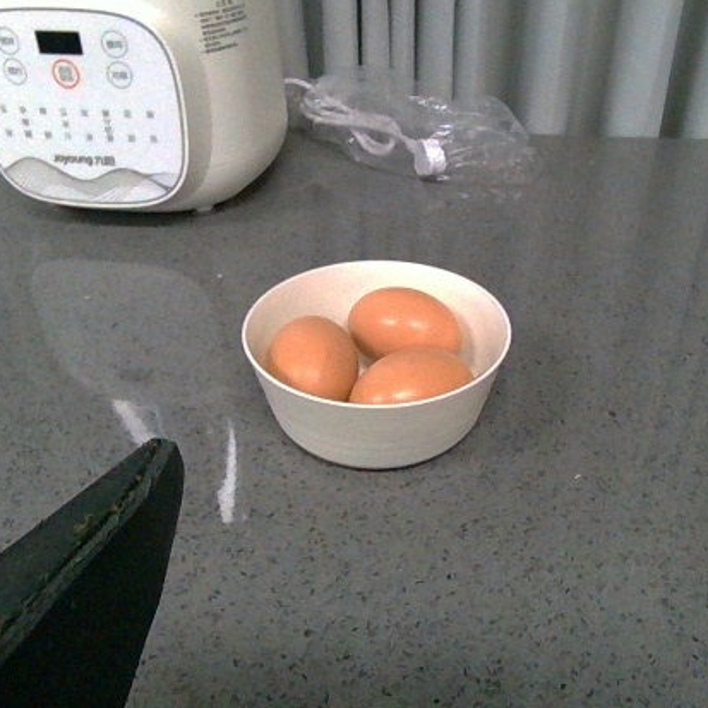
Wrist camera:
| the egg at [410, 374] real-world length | 4.9cm. |
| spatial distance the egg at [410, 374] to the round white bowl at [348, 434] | 3.4cm. |
